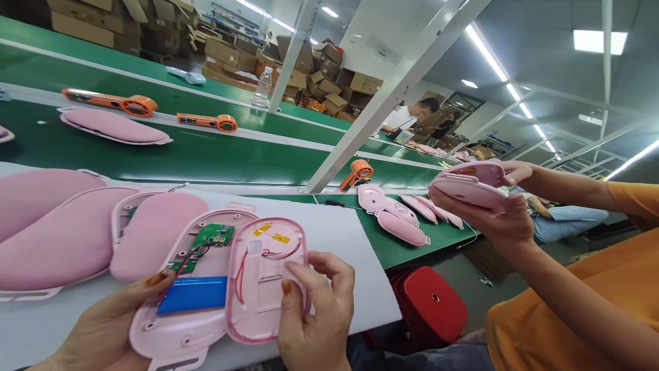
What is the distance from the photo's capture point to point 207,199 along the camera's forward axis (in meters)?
0.366

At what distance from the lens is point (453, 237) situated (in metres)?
0.693

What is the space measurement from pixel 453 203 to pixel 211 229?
33.5 cm

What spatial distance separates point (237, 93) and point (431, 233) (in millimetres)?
1458

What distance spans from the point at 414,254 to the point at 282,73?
109.7 cm

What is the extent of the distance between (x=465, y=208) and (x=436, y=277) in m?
0.861

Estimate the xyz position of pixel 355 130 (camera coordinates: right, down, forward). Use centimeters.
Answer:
(5.5, -15.5, 38.2)

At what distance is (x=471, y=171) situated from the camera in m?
0.260

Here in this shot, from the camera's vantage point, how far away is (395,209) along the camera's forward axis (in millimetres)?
616

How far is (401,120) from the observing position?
6.315ft

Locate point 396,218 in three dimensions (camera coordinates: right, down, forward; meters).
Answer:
(0.218, 0.140, 0.576)

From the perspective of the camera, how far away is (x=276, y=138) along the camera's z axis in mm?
675

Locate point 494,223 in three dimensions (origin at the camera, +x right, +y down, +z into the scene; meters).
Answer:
(0.233, 0.071, 0.242)

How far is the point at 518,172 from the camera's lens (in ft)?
0.891

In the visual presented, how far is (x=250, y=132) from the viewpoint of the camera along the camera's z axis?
0.658m

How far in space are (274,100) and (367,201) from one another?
82.2cm

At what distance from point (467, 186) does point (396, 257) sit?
0.367m

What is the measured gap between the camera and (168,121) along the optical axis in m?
0.564
